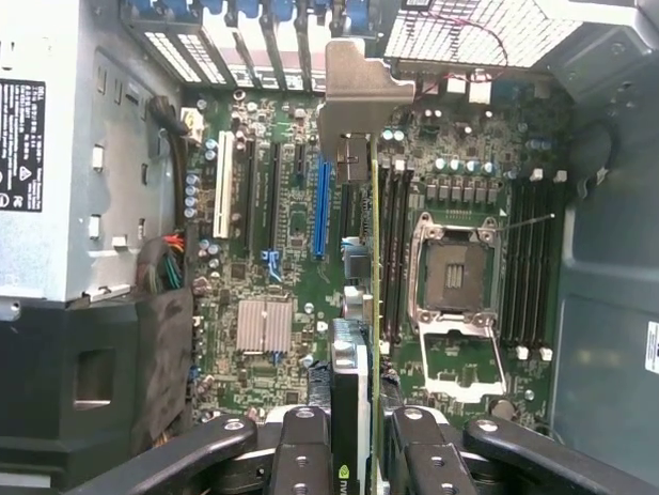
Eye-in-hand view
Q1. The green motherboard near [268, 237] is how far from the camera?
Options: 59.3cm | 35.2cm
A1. 35.2cm

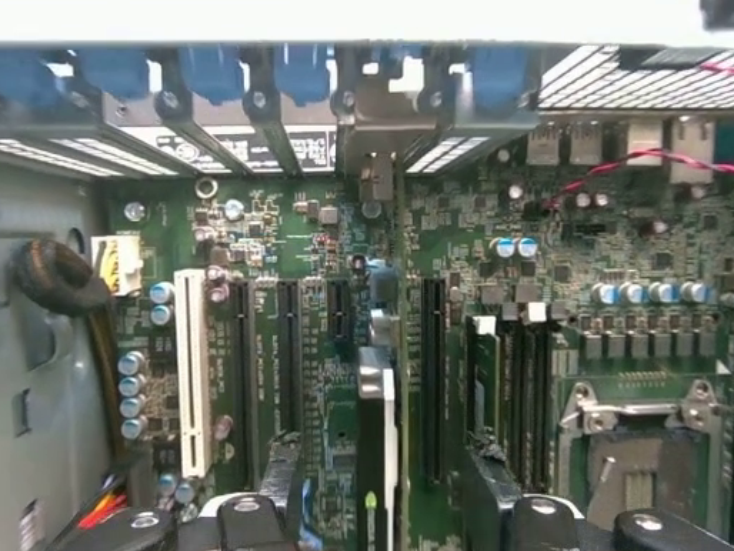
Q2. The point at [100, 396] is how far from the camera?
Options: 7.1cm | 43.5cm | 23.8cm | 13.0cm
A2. 23.8cm

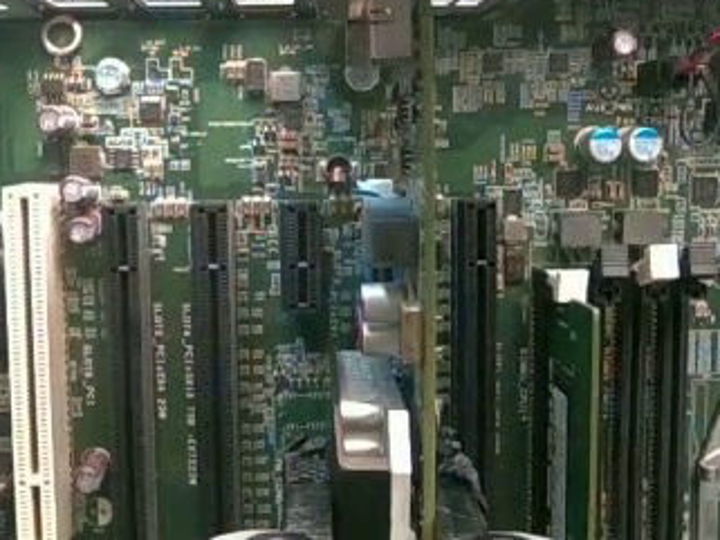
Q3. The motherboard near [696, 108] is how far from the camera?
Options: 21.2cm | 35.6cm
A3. 21.2cm

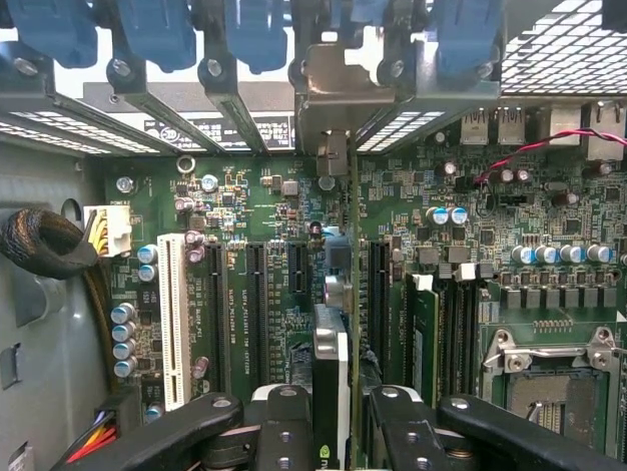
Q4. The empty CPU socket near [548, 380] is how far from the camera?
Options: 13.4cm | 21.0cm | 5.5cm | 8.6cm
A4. 21.0cm

